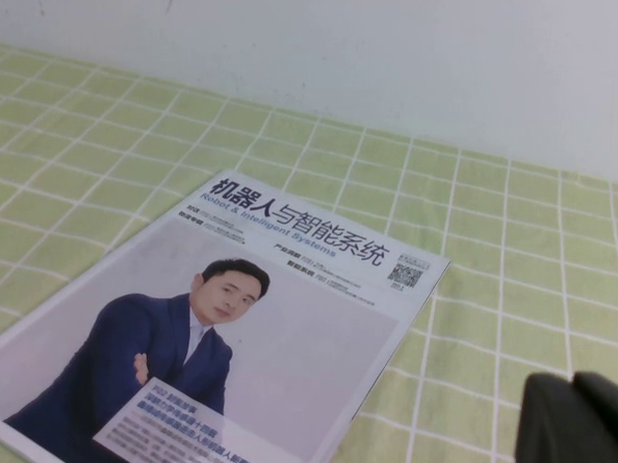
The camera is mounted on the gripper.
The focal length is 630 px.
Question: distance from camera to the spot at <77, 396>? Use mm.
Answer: 362 millimeters

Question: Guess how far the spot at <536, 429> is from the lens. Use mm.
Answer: 106 millimeters

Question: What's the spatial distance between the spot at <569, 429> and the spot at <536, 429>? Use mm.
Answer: 14 millimeters

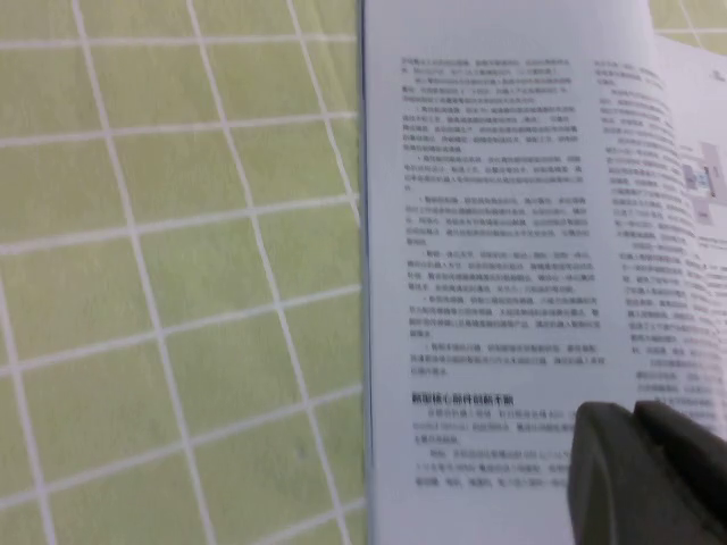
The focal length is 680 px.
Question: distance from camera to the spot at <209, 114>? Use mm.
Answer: 323 millimeters

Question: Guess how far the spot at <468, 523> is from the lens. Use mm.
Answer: 297 millimeters

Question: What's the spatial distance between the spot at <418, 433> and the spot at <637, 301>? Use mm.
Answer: 150 millimeters

